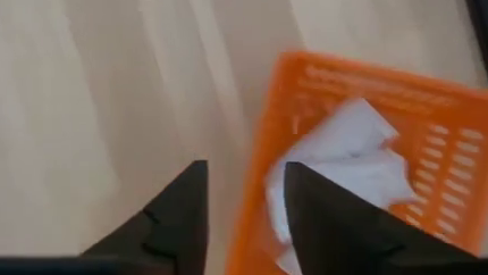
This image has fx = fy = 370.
- lateral correction for the orange basket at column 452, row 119: right
- tool tip to the orange basket along axis (inches): 3.5
